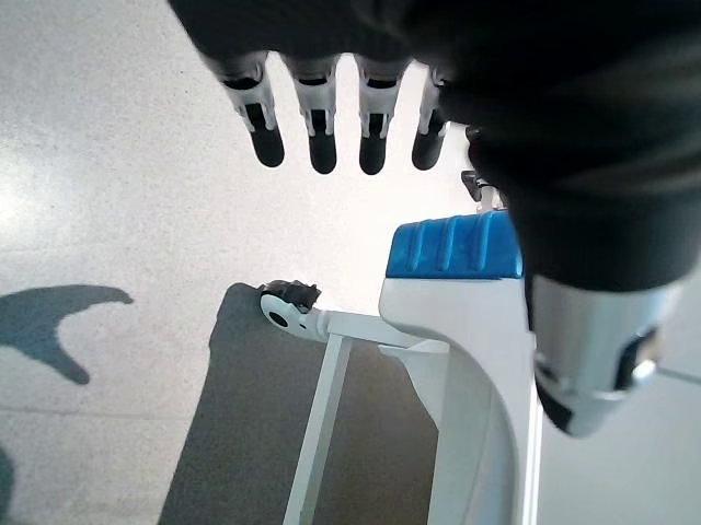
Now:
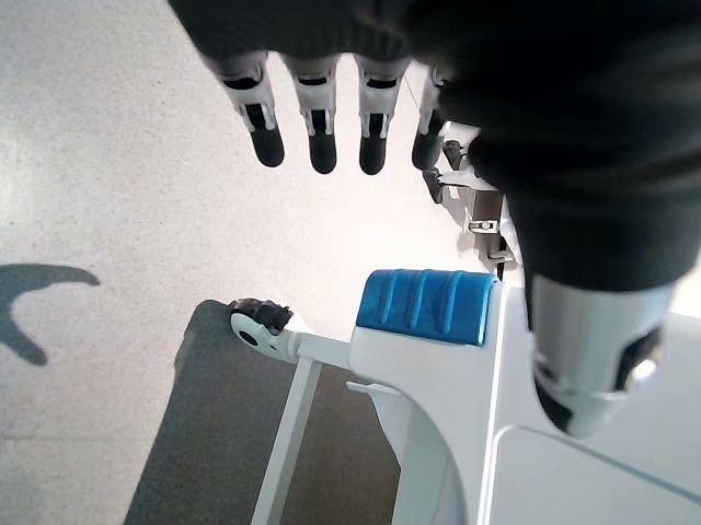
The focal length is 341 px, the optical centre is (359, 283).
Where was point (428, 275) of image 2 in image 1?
[458, 220]
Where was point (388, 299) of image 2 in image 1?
[417, 247]
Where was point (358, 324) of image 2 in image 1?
[388, 275]
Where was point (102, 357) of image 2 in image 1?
[140, 336]
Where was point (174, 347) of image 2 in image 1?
[208, 328]
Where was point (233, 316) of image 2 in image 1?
[263, 298]
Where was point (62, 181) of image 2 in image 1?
[97, 168]
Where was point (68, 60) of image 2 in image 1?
[97, 53]
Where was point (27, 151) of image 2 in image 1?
[64, 140]
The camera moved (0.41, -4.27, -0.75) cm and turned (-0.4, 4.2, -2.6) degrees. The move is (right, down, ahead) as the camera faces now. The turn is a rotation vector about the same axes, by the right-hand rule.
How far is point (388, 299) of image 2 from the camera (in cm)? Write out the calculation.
Same point in image 1: (417, 247)
Lens distortion: small
Corrected for the turn = (417, 247) rotated by (0.4, -4.2, 2.6) degrees = (393, 247)
Disparity in y = 247 - 299 = -52 px
Pixels from centre = 247 - 283 = -36 px
Depth = (focal length * move down - pixels from centre * move ahead) / disparity = (341 * (-4.27) - (-36) * (-0.75)) / (-52) = (-1456.07 - 27) / (-52) = -1483.07 / (-52) = 28.5 cm
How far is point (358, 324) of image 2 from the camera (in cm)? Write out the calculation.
Same point in image 1: (388, 275)
Lens distortion: small
Corrected for the turn = (388, 275) rotated by (0.4, -4.2, 2.6) degrees = (363, 273)
Disparity in y = 273 - 324 = -51 px
Pixels from centre = 273 - 283 = -10 px
Depth = (focal length * move down - pixels from centre * move ahead) / disparity = (341 * (-4.27) - (-10) * (-0.75)) / (-51) = (-1456.07 - 7.5) / (-51) = -1463.57 / (-51) = 28.7 cm
